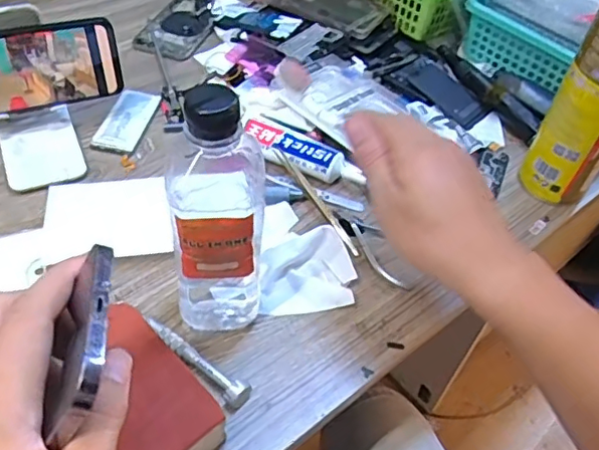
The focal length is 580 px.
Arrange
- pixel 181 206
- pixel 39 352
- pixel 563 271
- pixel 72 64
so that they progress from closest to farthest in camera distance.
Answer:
pixel 39 352 → pixel 181 206 → pixel 72 64 → pixel 563 271

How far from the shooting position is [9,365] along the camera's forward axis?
0.774 feet

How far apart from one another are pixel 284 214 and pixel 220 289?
0.097 metres

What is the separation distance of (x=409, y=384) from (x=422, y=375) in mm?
42

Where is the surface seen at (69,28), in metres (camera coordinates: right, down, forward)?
(-0.198, -0.169, 0.503)

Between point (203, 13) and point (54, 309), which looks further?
point (203, 13)

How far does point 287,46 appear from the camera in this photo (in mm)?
642

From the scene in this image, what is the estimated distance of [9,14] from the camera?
478mm

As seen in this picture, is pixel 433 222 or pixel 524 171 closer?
pixel 433 222

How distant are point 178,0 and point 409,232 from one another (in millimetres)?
514

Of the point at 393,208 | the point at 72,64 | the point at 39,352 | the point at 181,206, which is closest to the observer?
the point at 39,352

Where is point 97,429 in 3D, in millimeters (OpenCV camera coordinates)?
(-81, 82, 234)

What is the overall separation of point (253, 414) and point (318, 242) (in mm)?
147

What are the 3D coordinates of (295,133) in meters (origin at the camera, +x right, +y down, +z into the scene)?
(-0.003, -0.087, 0.553)

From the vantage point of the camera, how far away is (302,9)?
0.711 m

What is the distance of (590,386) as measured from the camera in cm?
34.9

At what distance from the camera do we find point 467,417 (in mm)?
1167

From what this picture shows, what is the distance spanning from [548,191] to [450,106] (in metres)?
0.146

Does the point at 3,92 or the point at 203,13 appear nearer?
the point at 3,92

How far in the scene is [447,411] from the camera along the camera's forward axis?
1180mm

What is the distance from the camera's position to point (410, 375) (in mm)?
1188

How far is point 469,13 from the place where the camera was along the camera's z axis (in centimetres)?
66.6

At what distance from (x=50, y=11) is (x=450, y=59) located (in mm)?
488
